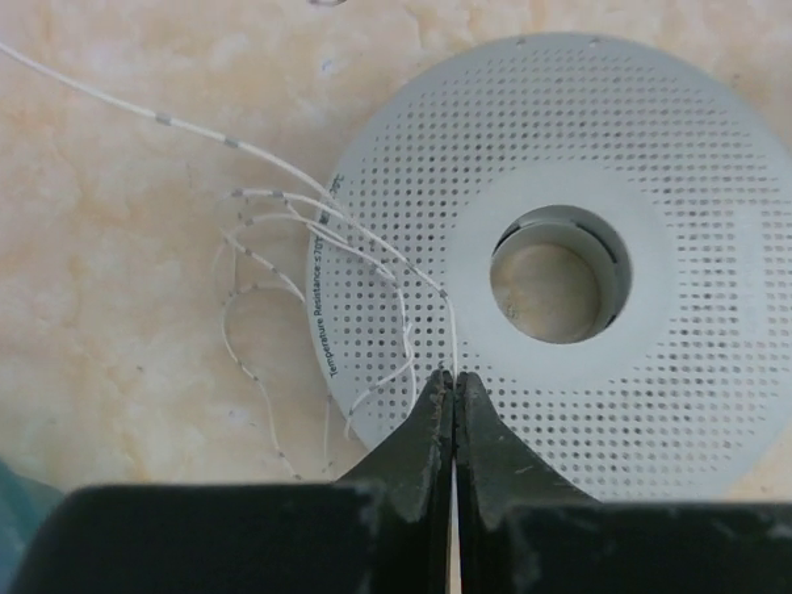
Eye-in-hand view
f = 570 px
For a person standing where the camera is and facing the same way, which hand, right or left, is nearer to the white perforated spool? Answer: Right.
To retreat from the white perforated spool, should a gripper at the image's centre head right or left in the picture? Answer: Left.
